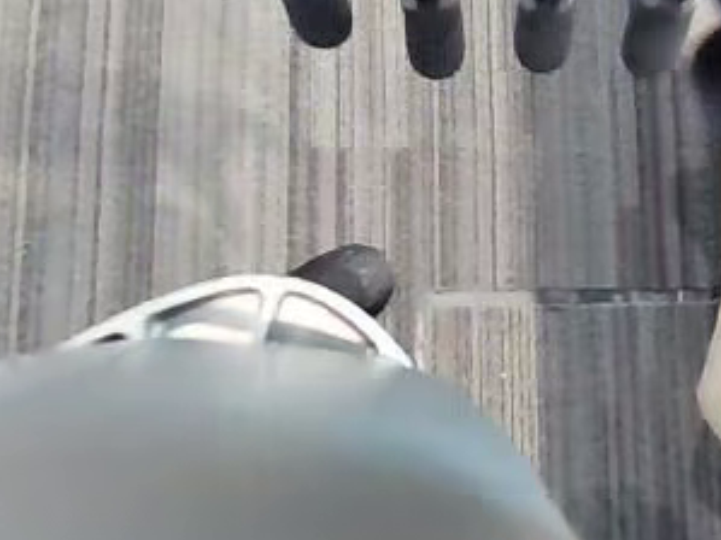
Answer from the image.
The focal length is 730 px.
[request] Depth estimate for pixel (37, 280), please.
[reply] 56.6 centimeters.
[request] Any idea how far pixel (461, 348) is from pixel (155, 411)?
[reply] 46.5 centimeters.
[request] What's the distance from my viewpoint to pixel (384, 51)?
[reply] 59.2 centimeters.
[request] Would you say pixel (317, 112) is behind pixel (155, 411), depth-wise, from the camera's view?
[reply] Yes.
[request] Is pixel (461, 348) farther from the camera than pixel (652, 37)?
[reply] Yes.
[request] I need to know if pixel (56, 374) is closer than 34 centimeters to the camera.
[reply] Yes.
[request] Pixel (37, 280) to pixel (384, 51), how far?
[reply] 30.0 centimeters.
